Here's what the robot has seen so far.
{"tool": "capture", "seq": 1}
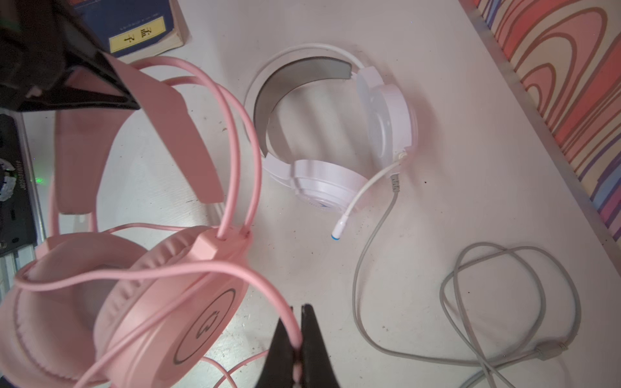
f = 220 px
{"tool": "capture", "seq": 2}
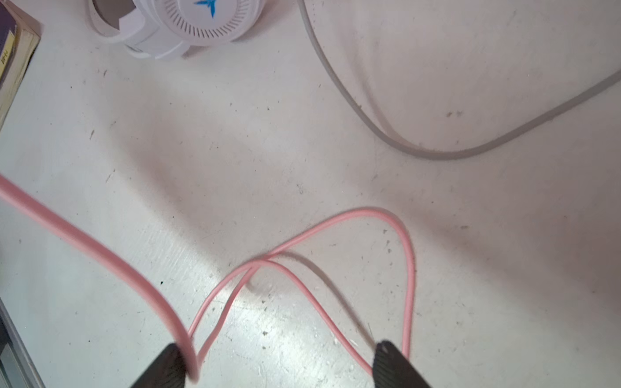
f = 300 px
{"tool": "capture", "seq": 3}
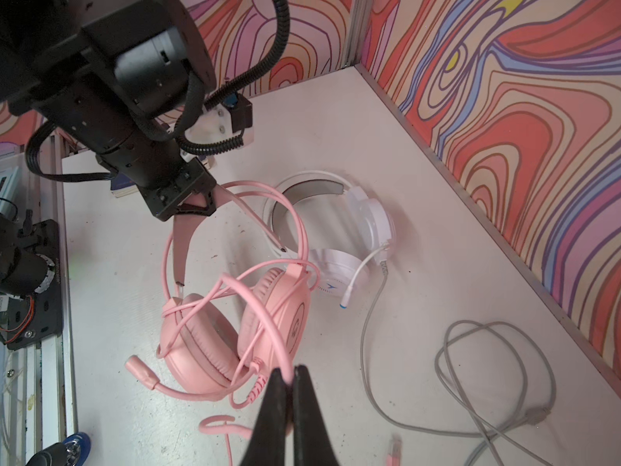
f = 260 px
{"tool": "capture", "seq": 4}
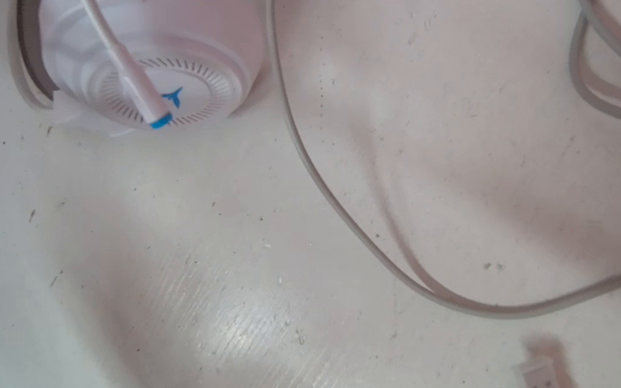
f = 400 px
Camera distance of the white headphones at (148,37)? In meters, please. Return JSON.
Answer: {"answer_m": 0.169}
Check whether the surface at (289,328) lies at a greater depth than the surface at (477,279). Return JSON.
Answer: {"answer": true}
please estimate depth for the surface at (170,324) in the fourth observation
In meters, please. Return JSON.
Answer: {"answer_m": 0.257}
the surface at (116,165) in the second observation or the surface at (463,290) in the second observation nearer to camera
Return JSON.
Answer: {"answer": "surface at (463,290) in the second observation"}
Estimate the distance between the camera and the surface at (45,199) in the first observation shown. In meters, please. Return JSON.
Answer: {"answer_m": 0.326}
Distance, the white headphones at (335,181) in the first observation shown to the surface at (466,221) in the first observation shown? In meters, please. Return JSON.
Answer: {"answer_m": 0.214}
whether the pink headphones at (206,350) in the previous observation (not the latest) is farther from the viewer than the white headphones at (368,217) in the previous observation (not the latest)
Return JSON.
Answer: {"answer": false}
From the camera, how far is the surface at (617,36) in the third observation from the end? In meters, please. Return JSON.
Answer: {"answer_m": 0.167}
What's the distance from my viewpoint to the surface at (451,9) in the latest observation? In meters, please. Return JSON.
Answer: {"answer_m": 0.194}
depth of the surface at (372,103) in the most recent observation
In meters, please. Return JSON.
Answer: {"answer_m": 0.208}
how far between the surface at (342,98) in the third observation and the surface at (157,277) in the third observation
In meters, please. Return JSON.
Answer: {"answer_m": 0.541}
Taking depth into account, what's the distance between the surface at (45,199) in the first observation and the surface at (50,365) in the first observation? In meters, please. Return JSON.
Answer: {"answer_m": 0.317}
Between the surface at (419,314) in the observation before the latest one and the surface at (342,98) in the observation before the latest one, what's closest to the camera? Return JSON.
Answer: {"answer": "surface at (419,314) in the observation before the latest one"}
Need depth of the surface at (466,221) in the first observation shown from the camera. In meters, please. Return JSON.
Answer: {"answer_m": 0.292}
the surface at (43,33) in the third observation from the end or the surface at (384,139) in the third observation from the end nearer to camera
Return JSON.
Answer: {"answer": "surface at (384,139) in the third observation from the end"}
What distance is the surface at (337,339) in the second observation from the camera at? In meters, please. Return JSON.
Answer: {"answer_m": 0.197}
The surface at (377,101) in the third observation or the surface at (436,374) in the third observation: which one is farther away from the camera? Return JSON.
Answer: {"answer": "surface at (377,101) in the third observation"}
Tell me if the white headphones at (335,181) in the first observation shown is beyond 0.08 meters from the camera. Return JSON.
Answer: {"answer": true}
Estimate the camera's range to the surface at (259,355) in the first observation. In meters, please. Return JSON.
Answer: {"answer_m": 0.279}
